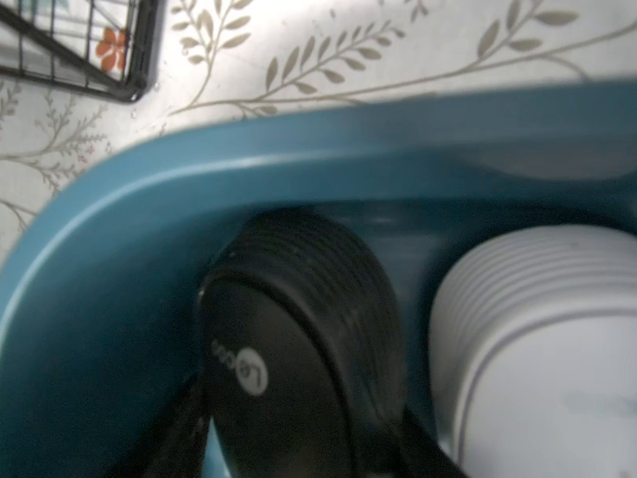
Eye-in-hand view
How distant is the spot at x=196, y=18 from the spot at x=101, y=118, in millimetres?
Looks like 55 mm.
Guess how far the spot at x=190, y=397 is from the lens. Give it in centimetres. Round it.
6 cm, roughly.
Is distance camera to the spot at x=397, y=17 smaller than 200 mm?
yes
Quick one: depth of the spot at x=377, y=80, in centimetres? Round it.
Estimated at 9 cm.
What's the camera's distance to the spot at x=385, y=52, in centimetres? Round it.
It's about 9 cm away.
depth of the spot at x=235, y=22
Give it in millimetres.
The spot at x=235, y=22 sits about 93 mm away.
